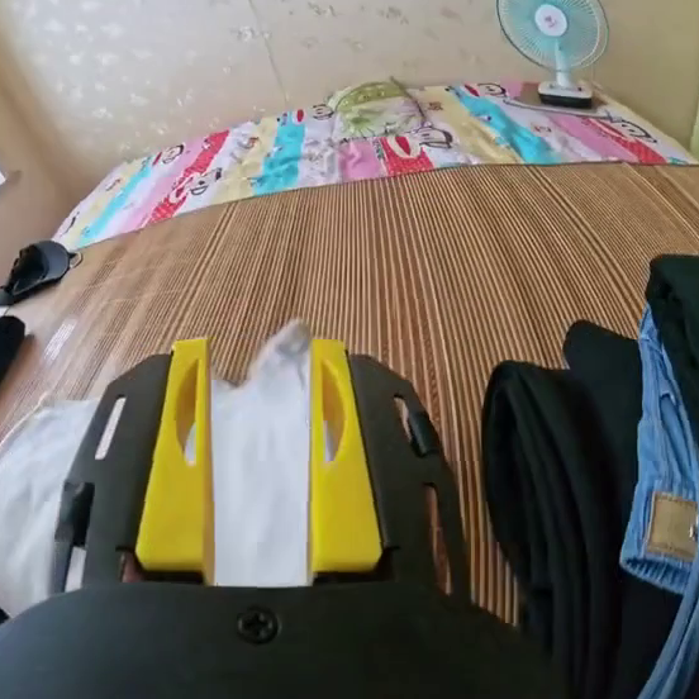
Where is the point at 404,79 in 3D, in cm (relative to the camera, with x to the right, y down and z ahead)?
(32.7, -124.3, 140.4)

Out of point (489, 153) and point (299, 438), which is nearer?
point (299, 438)

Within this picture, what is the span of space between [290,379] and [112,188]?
5.461ft

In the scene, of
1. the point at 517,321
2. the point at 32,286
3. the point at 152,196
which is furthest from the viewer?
the point at 152,196

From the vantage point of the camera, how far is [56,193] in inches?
62.86

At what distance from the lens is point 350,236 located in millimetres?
725

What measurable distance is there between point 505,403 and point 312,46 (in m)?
1.72

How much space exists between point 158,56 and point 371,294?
1.74m

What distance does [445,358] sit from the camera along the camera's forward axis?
49.2 cm

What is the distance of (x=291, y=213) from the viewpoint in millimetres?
833

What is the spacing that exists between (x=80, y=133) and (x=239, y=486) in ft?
7.45

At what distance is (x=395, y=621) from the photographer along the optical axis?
1.88 inches

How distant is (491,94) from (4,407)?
2052 mm

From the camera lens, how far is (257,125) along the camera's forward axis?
1.46 meters

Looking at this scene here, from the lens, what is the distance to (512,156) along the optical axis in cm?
89.4

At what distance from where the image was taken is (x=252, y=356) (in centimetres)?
54.2

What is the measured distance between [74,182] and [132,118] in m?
0.67

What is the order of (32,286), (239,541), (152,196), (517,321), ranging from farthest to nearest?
(152,196) > (32,286) > (517,321) > (239,541)

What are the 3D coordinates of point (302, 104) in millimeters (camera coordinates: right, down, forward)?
(-170, -1189, 1490)

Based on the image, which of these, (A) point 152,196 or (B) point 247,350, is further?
(A) point 152,196

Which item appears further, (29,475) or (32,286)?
(32,286)

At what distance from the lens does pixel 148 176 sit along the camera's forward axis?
1.37 meters

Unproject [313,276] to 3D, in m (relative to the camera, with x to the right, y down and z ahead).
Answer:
(-0.065, -0.136, 0.654)
